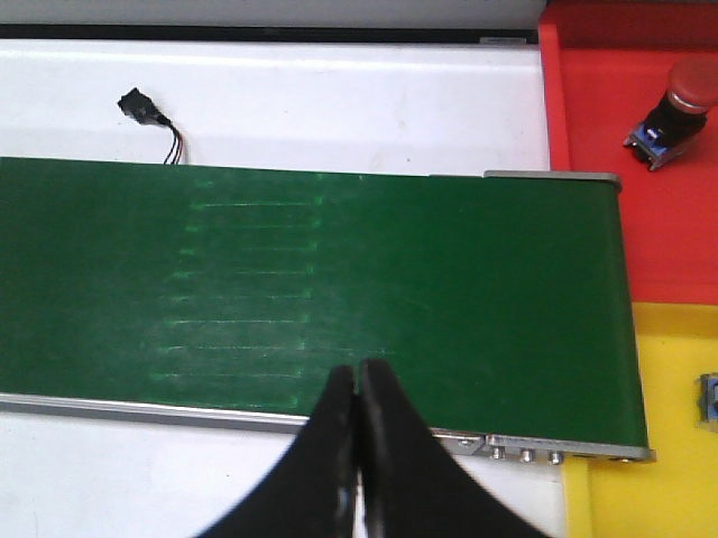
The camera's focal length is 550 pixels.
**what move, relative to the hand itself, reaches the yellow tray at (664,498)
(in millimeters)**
Right: 169mm / down: 162mm / forward: 140mm

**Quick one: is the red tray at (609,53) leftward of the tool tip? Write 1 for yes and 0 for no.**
0

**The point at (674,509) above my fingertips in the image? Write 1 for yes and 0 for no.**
0

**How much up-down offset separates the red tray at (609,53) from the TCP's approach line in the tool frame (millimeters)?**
Up: 68mm

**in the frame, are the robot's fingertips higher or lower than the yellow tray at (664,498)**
Higher

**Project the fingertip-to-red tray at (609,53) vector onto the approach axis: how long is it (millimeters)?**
About 370mm

